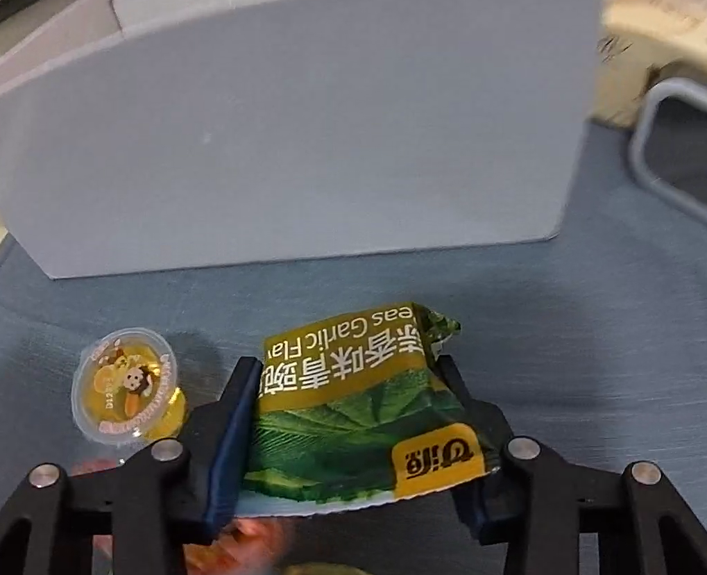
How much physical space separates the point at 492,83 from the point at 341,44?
0.163 ft

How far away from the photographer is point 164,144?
0.138 m

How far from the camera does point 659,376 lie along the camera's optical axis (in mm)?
137

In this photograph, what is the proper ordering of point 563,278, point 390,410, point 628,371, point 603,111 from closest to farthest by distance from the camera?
point 390,410 < point 628,371 < point 563,278 < point 603,111

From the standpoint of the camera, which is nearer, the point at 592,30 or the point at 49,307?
the point at 592,30

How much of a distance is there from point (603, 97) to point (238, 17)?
0.225m

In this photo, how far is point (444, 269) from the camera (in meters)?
0.182

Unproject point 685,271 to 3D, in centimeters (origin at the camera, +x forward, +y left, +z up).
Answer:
(16.1, -16.2, 0.5)

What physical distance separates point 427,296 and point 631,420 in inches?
3.88

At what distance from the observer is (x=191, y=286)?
0.194 meters

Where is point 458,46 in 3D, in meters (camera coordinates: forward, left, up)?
(0.110, -0.032, 0.071)

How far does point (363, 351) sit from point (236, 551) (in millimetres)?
81

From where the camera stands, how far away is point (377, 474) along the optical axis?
2.93 inches

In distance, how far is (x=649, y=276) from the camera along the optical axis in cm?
16.4

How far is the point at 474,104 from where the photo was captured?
0.417ft

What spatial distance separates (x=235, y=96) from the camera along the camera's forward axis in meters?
0.124

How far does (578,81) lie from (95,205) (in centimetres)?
19.8

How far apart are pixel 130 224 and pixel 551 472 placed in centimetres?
18.3

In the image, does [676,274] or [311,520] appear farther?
[676,274]

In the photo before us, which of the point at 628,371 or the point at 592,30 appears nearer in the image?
the point at 592,30

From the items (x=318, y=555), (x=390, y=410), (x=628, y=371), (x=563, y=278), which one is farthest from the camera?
(x=563, y=278)

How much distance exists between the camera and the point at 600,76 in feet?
0.672

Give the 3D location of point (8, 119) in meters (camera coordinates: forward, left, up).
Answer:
(0.119, 0.138, 0.064)
